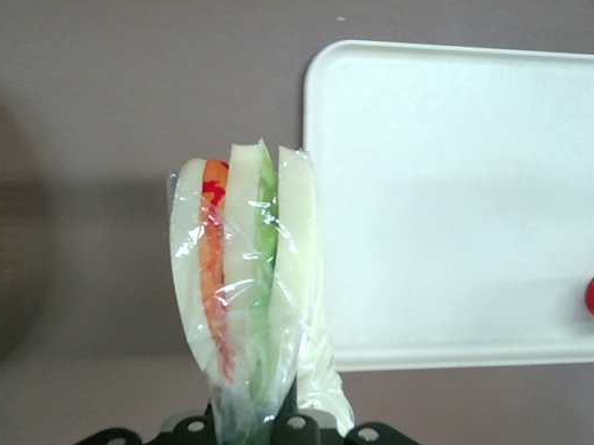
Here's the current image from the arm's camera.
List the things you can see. Wrapped sandwich, white tray, small red object, black gripper
Of the two, the spot at (183, 310) and the spot at (128, 236), which is closest to the camera? Between the spot at (183, 310) and the spot at (128, 236), the one more in the foreground is the spot at (183, 310).
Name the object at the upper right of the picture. It is a white rectangular tray with rounded corners.
Check whether the distance from the camera to the wrapped sandwich at (243, 268) exceeds 12in. True or false? false
What is the depth value of the spot at (527, 426)? From the lens, the spot at (527, 426) is about 16.2in away.
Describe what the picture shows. A black gripper at the bottom edge holds a sandwich in clear plastic wrap beside a white tray on a grayish-brown surface, with part of a red object at the right edge.
distance camera the spot at (152, 235) In this image, the depth of the spot at (152, 235) is roughly 14.0in.
